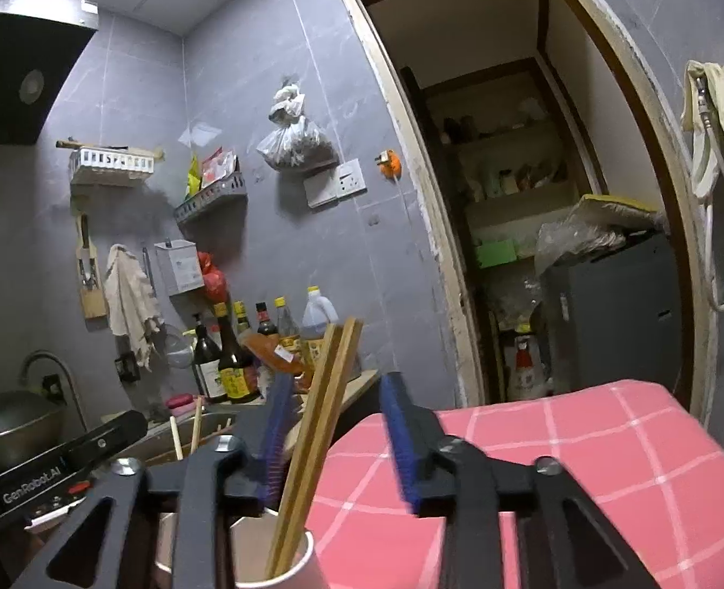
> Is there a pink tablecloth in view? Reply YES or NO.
YES
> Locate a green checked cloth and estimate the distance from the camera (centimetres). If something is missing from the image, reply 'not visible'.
not visible
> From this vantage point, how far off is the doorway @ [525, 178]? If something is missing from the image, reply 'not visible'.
About 178.6 cm from the camera.
